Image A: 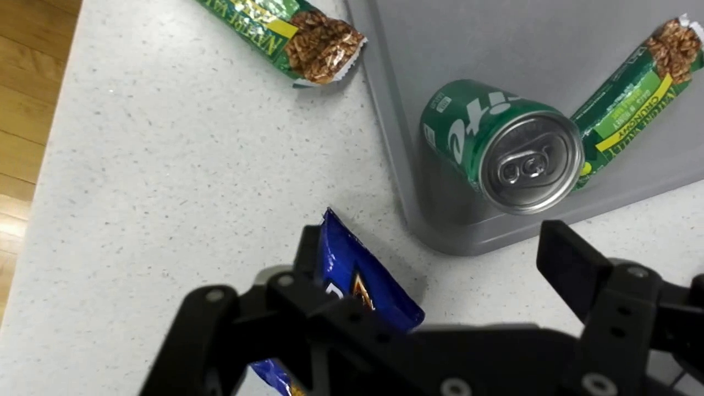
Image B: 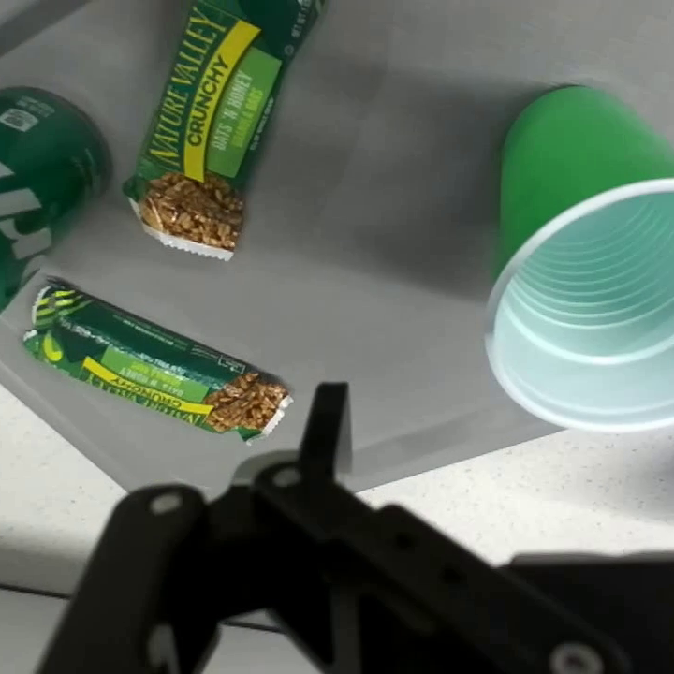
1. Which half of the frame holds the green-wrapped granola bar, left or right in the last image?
Left
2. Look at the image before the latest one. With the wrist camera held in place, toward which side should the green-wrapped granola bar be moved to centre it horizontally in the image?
Left
